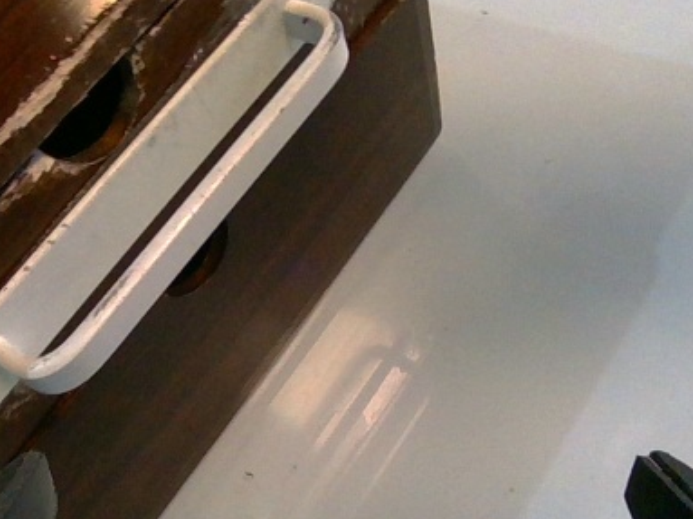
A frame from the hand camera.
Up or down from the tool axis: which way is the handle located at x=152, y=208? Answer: down
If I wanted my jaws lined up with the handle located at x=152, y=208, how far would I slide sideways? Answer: 48 mm left
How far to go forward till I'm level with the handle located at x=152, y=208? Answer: approx. 158 mm
